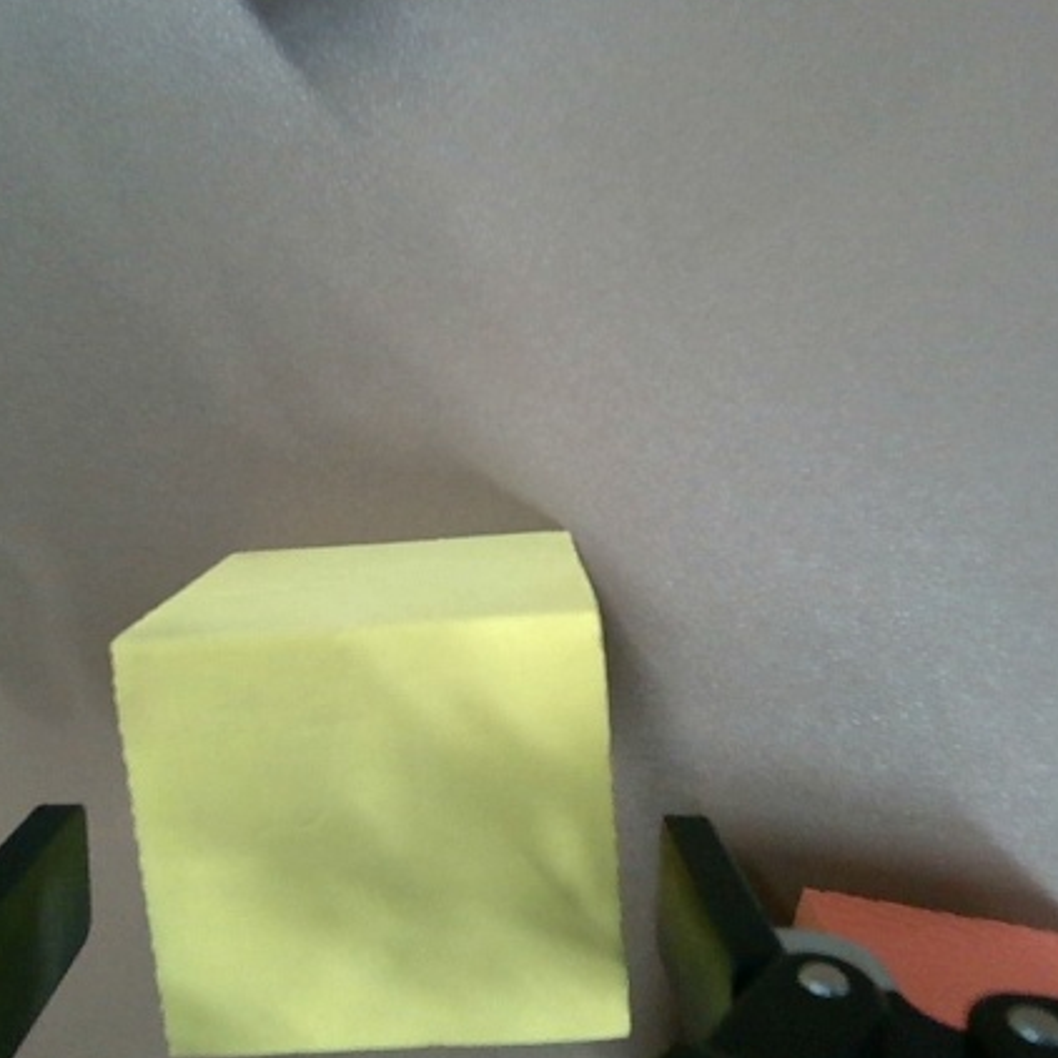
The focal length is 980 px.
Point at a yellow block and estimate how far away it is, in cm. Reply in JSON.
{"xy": [364, 728], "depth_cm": 12.1}
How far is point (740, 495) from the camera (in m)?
0.173
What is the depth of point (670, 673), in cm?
17.9
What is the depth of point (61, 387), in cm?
18.0
